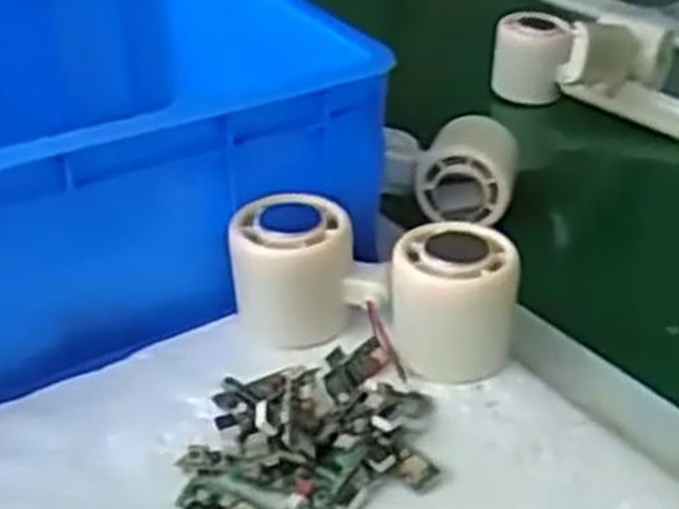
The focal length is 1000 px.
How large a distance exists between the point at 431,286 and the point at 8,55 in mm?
355

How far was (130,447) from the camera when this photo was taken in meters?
0.422

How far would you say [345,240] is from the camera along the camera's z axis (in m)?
0.464

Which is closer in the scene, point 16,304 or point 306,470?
point 306,470

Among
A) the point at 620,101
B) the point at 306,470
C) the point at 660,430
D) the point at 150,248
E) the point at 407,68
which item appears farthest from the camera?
the point at 407,68

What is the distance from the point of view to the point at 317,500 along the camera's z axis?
379mm

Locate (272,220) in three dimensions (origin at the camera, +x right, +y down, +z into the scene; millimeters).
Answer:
(-31, -16, 471)

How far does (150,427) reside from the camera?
43.3 centimetres

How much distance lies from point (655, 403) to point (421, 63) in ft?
3.741

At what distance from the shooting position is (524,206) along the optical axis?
72.2 cm

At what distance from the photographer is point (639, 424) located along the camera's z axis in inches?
16.99

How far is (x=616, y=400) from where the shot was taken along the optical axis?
0.447 metres

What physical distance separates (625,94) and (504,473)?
0.398 m

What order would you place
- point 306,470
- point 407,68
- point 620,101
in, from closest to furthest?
point 306,470
point 620,101
point 407,68

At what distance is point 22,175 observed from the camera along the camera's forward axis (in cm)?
41.0

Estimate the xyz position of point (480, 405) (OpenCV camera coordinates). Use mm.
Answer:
(62, 67, 434)

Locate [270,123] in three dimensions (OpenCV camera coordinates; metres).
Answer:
(-0.031, -0.060, 0.464)

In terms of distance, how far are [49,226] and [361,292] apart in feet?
0.452

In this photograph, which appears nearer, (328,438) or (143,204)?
(328,438)

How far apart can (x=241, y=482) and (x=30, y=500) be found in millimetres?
84

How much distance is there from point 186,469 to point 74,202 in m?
0.122

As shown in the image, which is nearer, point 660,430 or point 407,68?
point 660,430

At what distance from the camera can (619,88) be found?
0.717 meters
